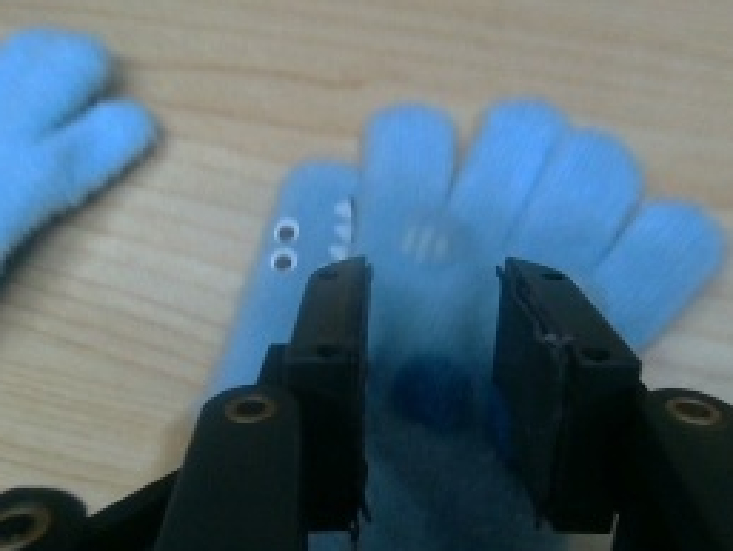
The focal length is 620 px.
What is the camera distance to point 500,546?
8.4 centimetres

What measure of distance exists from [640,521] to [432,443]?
0.032 metres

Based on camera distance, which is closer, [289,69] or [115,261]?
[115,261]

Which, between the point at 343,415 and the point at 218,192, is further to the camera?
the point at 218,192

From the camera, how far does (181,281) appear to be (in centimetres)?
13.0

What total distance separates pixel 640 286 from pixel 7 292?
0.126 meters

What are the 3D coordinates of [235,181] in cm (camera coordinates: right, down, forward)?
(-3.0, -2.1, 14.1)

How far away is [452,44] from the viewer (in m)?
0.157

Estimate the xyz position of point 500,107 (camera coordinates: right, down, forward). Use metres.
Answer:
(0.030, -0.038, 0.139)

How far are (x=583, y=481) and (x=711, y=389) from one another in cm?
5.4

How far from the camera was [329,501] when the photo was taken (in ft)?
0.251

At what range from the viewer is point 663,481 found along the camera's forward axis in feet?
0.203

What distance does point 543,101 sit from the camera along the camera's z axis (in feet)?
0.477

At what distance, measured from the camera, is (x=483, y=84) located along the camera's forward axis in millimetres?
150

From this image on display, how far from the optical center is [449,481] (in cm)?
8.8

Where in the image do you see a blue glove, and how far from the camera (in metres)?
[483,298], 0.104 metres

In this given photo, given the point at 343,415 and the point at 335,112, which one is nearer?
the point at 343,415

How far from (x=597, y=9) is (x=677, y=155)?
0.048 meters
